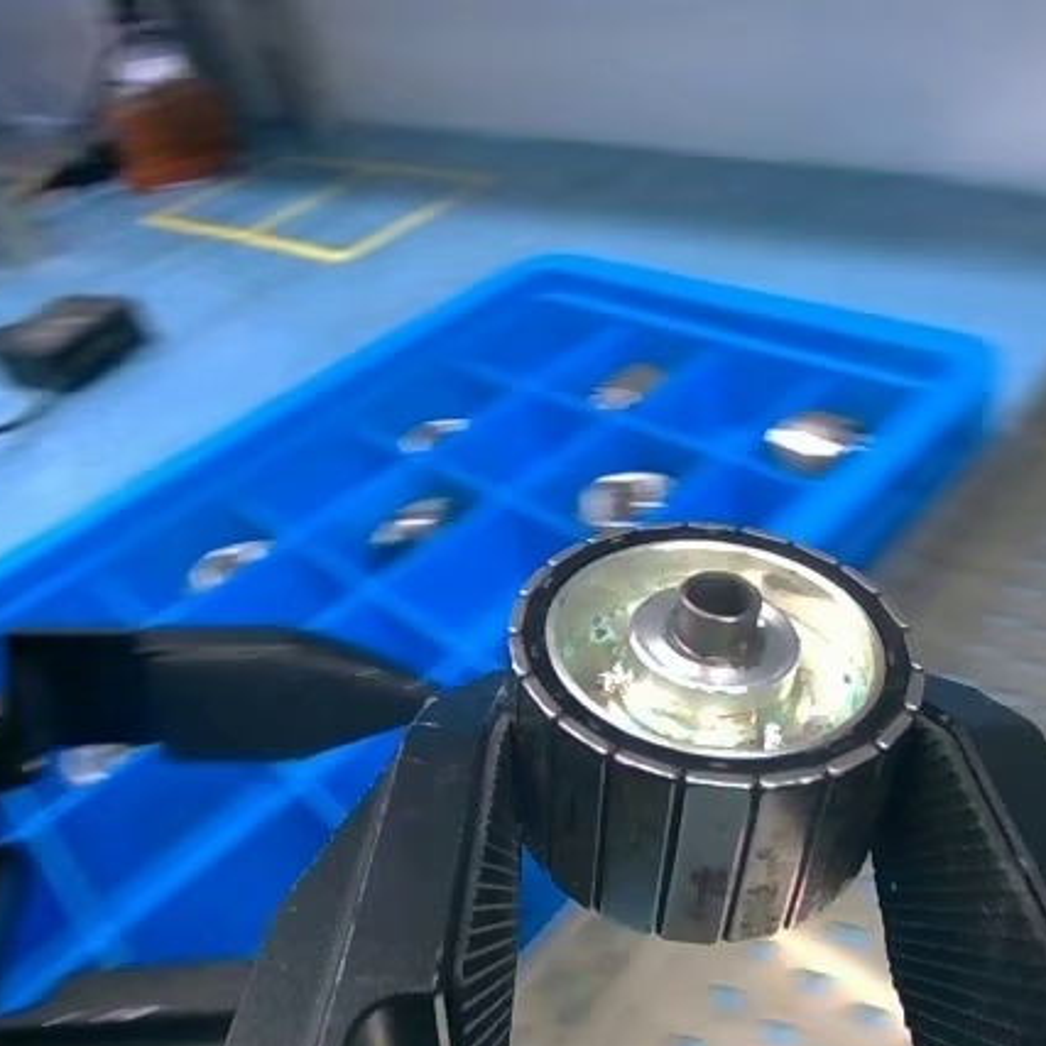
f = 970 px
**Question:** Judging by the image, how wide do you think the metal roller is? Use inches.
**Answer:** Approximately 1.3 in

**Question:** So how far away from us is the metal roller in this picture? Use inches.
**Answer:** Approximately 3.1 in

**Question:** Depth estimate for the blue tray, please. Use inches.
**Answer:** Approximately 18.3 in

